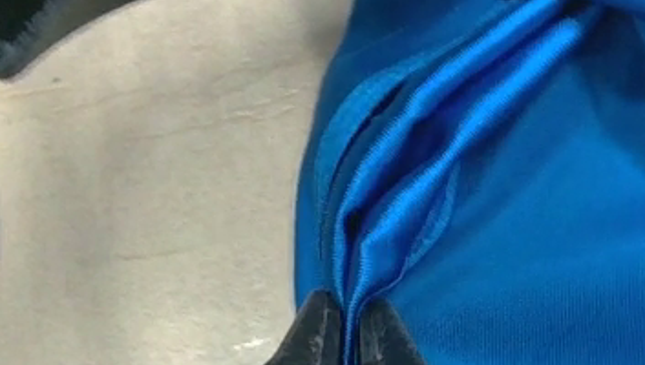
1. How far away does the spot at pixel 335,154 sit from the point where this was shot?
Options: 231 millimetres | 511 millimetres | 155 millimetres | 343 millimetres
155 millimetres
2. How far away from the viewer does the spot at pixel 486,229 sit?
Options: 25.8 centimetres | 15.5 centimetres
15.5 centimetres
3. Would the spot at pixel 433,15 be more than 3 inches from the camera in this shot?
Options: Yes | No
Yes
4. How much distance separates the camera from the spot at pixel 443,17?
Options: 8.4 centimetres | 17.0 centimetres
17.0 centimetres
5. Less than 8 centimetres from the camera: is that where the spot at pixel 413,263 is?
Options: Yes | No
No
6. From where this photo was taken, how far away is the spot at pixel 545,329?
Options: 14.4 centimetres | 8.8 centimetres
14.4 centimetres
